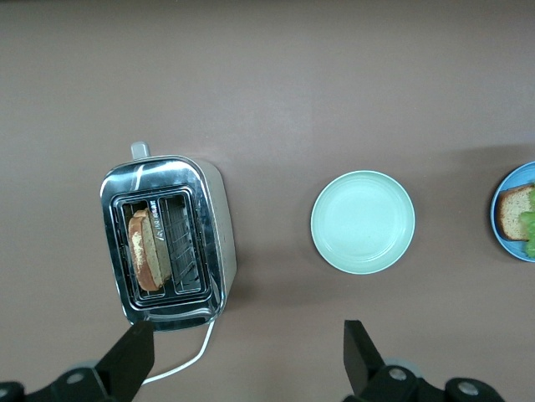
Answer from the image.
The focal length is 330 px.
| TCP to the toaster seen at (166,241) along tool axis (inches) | 12 |
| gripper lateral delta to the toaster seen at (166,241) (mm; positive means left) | 137 |
